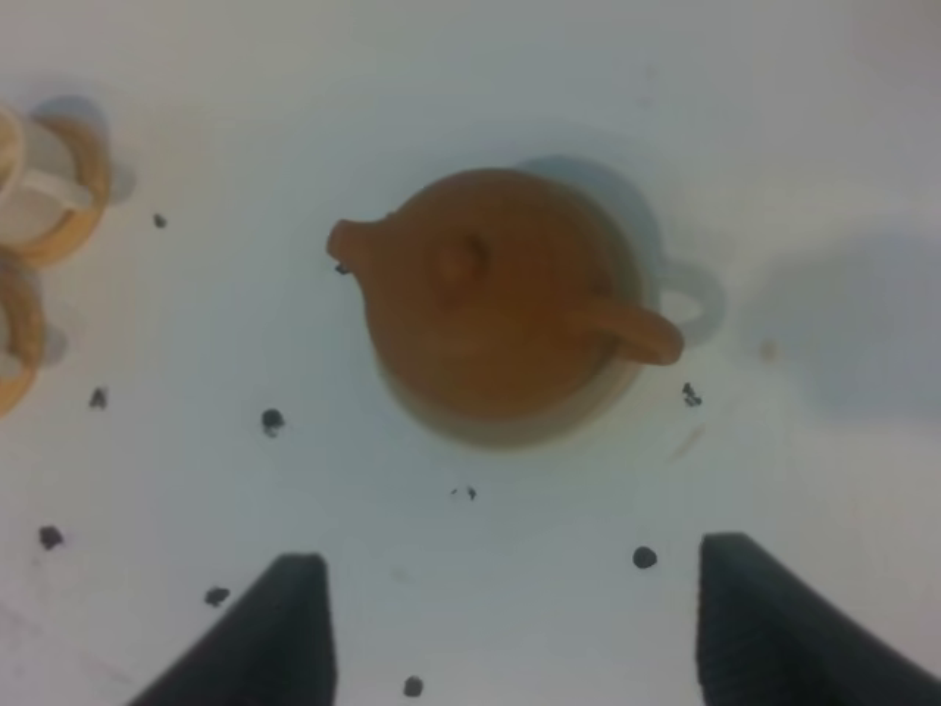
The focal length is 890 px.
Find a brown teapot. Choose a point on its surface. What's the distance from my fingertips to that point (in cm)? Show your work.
Where the fingertips would meet: at (492, 578), depth ≈ 12.0 cm
Brown teapot: at (494, 315), depth ≈ 27.6 cm
Forward = object depth - fingertip depth = 27.6 - 12.0 = 15.6 cm
Right of the fingertips ≈ 0.4 cm
Down from the fingertips ≈ -4.2 cm
Distance = √(forward² + right² + down²) = √(15.6² + 0.4² + (-4.2)²) = 16.2 cm
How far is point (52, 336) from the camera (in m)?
0.396
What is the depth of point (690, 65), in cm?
34.7
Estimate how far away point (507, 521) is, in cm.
33.3
